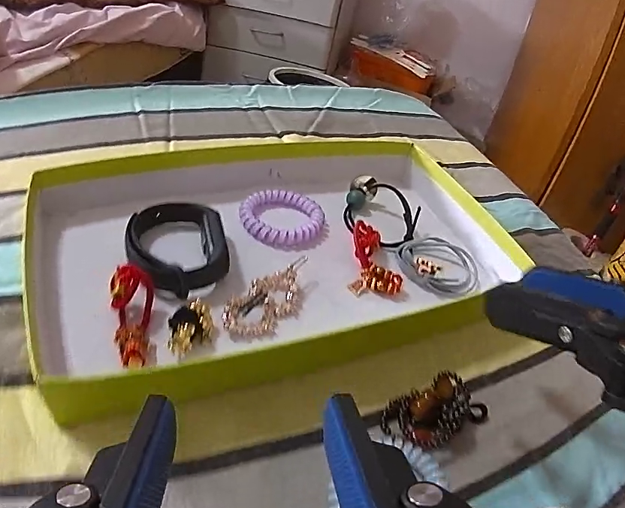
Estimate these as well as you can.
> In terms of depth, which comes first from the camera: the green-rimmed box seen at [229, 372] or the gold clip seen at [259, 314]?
The closer one is the green-rimmed box.
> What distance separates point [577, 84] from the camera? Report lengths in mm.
It's 864 mm away.
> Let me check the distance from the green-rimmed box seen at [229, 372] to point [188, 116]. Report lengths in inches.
Somewhere around 10.7 in.
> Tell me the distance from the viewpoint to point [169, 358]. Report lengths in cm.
19.7 cm from the camera.
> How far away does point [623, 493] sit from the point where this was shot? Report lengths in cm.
Depth: 19.0 cm.
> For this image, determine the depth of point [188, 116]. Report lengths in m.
Close to 0.381 m.
